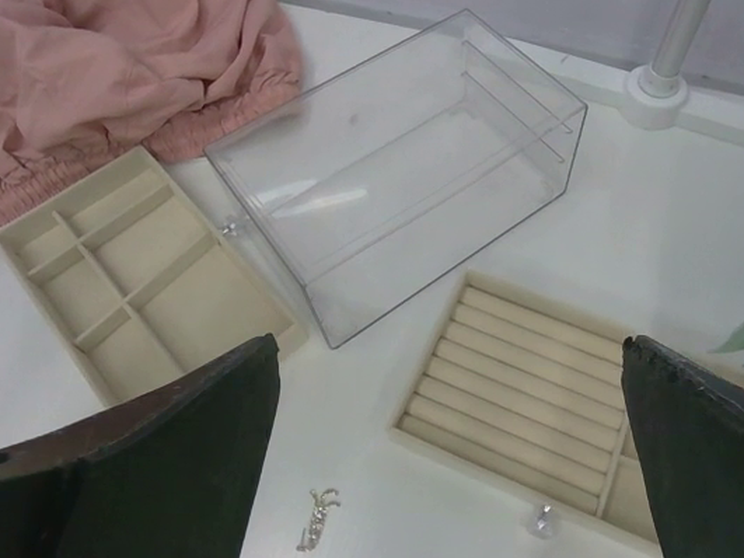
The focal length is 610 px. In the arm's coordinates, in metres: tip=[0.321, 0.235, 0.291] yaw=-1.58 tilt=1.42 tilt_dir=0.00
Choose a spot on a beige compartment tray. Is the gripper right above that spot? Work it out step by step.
Beige compartment tray: pixel (512, 411)
Where the gripper would land: (457, 524)
Gap right in the image: about 0.037 m
Gap up in the image: about 0.071 m
Image right, in the arm's axes = (cos(yaw), sin(yaw)) = (cos(-1.58), sin(-1.58)) = (-0.009, -1.000)
Image up, in the arm's axes = (-sin(yaw), cos(yaw)) = (1.000, -0.009)
Move = gap right * image right + gap up * image up = 0.037 * (-0.009, -1.000) + 0.071 * (1.000, -0.009) = (0.071, -0.038) m
Goal = tip + move = (0.321, 0.235) + (0.071, -0.038) = (0.392, 0.197) m
Length of the move = sqrt(0.071^2 + (-0.038)^2) = 0.081 m
Lined up (within 0.02 m)? 0.081 >= 0.02, so no
